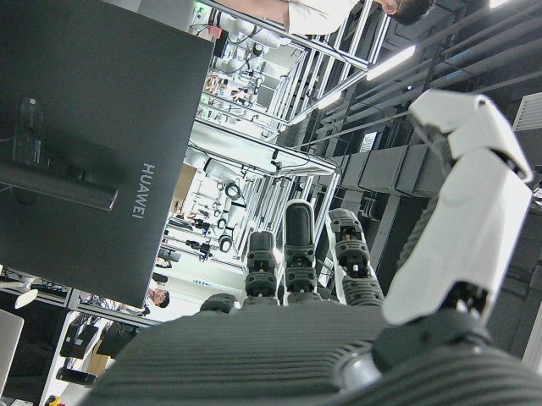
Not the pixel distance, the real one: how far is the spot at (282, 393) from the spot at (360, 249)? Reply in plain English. It's about 5.4 inches.
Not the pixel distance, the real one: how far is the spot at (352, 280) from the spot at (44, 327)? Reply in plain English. It's about 94.4 inches.
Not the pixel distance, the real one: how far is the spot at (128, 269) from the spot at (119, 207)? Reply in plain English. It's about 5.3 inches.
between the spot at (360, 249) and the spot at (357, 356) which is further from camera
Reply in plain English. Farther: the spot at (360, 249)
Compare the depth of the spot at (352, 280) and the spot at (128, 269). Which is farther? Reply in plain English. It's the spot at (128, 269).
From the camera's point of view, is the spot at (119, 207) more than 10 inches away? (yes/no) yes
